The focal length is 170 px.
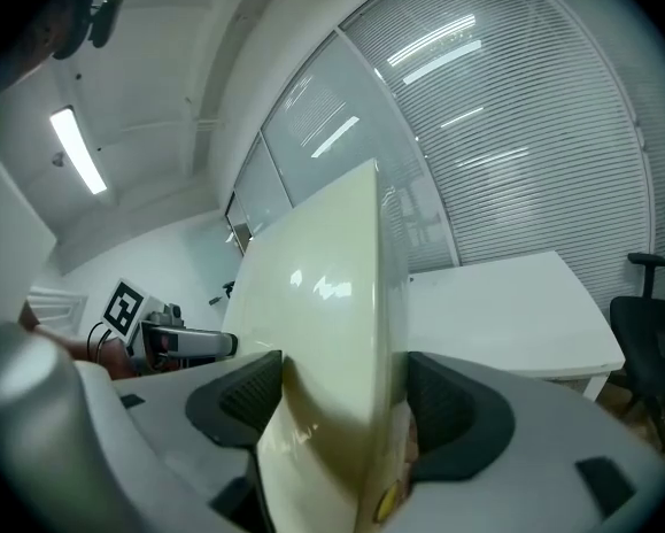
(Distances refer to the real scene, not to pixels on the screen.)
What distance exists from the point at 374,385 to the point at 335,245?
71 mm

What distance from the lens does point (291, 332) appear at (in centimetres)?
9.9

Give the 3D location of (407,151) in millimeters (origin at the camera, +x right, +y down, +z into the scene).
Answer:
(356, -562, 703)

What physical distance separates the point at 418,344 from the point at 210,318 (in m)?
2.93

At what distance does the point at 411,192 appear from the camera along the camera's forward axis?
0.78 m

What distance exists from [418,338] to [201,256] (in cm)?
312.1

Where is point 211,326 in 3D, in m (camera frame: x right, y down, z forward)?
(-1.868, 0.930, 2.336)

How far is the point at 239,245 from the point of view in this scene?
2891mm

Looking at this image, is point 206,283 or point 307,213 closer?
point 307,213

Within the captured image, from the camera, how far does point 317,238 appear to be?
0.11 metres

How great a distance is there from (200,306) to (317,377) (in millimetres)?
3057

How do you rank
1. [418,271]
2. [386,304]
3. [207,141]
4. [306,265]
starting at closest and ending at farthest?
[386,304]
[306,265]
[418,271]
[207,141]

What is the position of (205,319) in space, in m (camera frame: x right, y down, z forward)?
(-1.956, 0.817, 2.296)

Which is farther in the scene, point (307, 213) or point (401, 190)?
point (401, 190)

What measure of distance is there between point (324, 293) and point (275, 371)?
4.9cm

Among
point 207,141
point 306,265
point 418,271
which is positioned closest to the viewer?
point 306,265

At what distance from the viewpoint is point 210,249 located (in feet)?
8.43

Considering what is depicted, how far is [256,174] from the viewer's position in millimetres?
1636

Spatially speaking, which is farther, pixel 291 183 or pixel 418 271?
pixel 291 183

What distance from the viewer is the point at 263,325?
0.384ft

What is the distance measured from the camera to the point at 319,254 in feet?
0.34

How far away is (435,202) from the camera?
713 mm

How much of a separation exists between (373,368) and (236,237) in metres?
3.36
